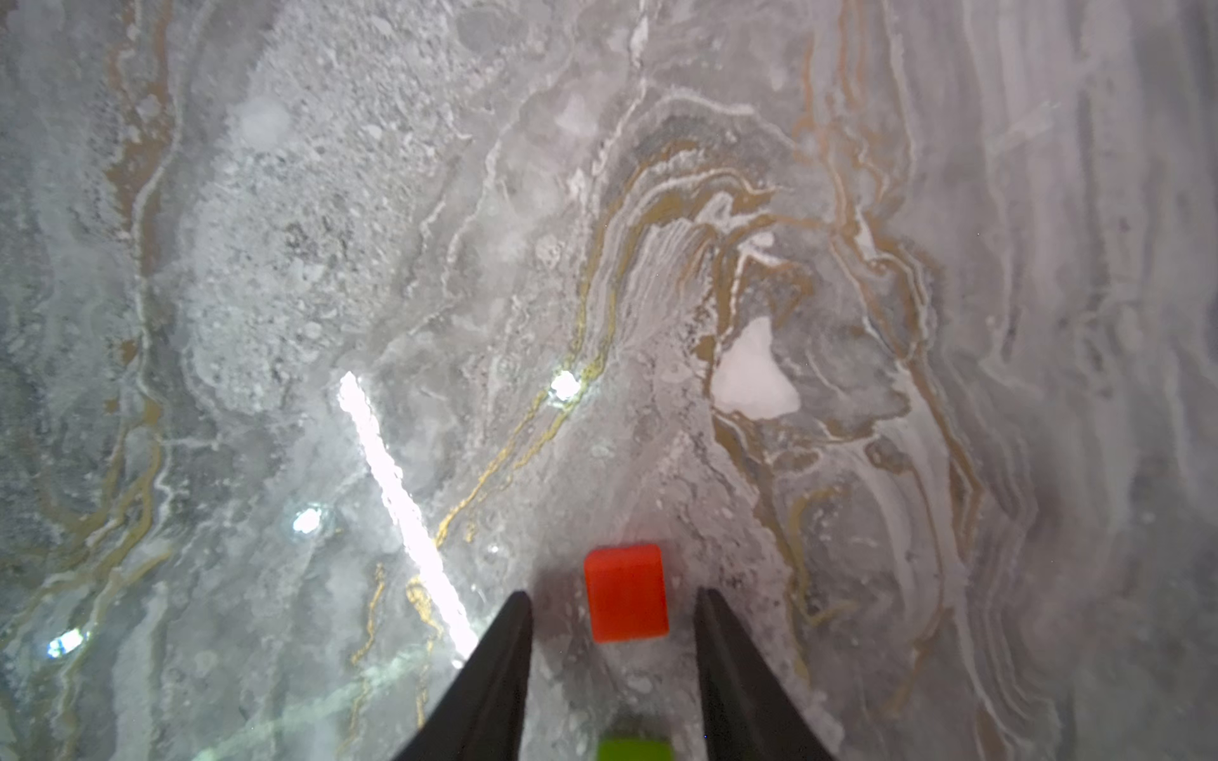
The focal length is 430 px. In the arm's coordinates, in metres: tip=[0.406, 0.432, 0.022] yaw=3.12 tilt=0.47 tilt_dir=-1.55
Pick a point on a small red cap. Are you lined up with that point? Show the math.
Small red cap: at (626, 591)
Going straight down, the gripper lands at: (612, 616)
Error right in the picture ≈ 0.003 m
Error up in the picture ≈ 0.007 m
Picture right, in the arm's axes = (cos(yaw), sin(yaw)) = (cos(3.12), sin(3.12)) = (-1.000, 0.022)
Picture up, in the arm's axes = (-sin(yaw), cos(yaw)) = (-0.022, -1.000)
Move = error right × picture right + error up × picture up = 0.003 × (-1.000, 0.022) + 0.007 × (-0.022, -1.000) = (-0.003, -0.007) m
New position = tip + move = (0.406, 0.432) + (-0.003, -0.007) = (0.403, 0.425) m
Length of the move = √((-0.003)² + (-0.007)²) = 0.008 m
Lined up (within 0.02 m)? 0.008 < 0.02, so yes
